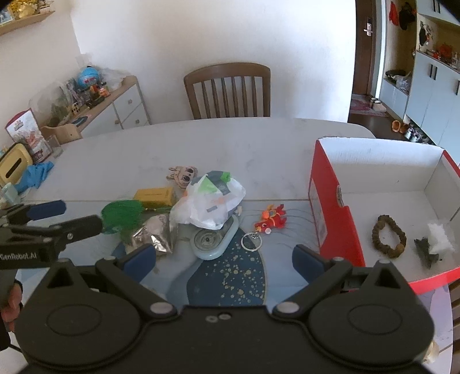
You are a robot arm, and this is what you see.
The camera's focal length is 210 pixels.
Question: To put the yellow box near (152, 198) at the image centre by turning the camera, should the camera turn right or left?
Answer: left

Question: With the gripper at the image centre, which of its sides is less likely to bump the yellow box near (152, 198), right or left?
Answer: right

